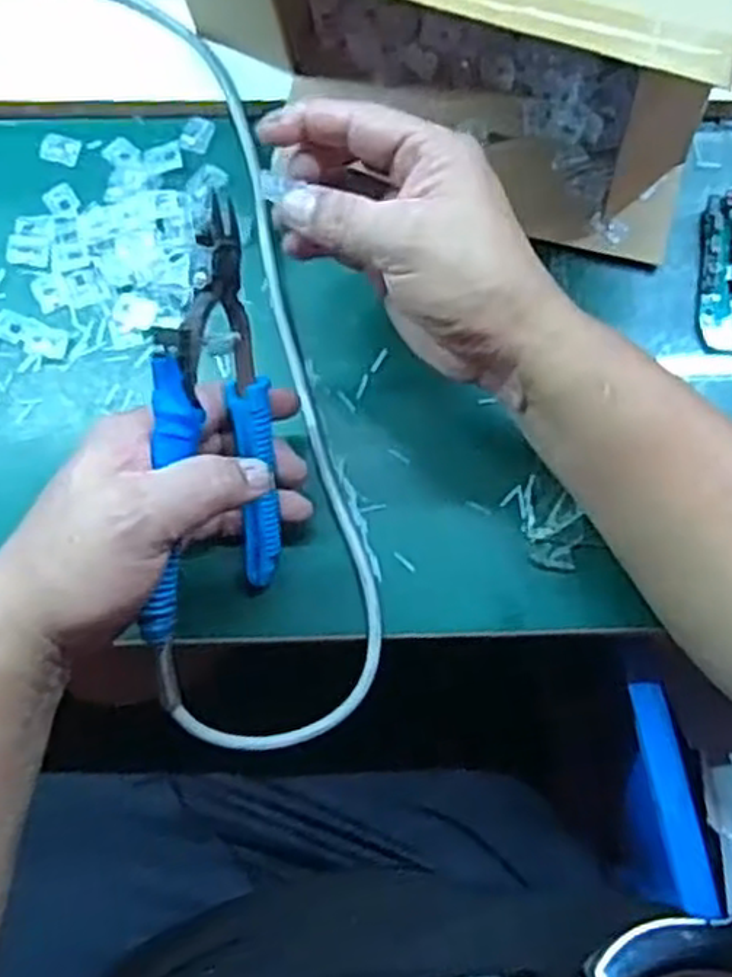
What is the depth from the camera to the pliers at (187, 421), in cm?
42.6
